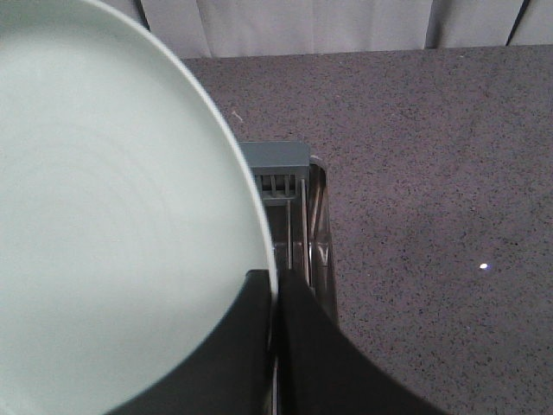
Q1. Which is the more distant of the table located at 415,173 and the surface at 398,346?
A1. The table located at 415,173 is deeper.

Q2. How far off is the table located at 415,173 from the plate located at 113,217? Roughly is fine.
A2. The distance is about 39 cm.

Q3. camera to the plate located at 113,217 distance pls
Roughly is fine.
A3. It's 14 cm away.

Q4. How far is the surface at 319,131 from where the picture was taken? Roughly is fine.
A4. Maybe 51 cm.

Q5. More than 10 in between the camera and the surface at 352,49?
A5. Yep

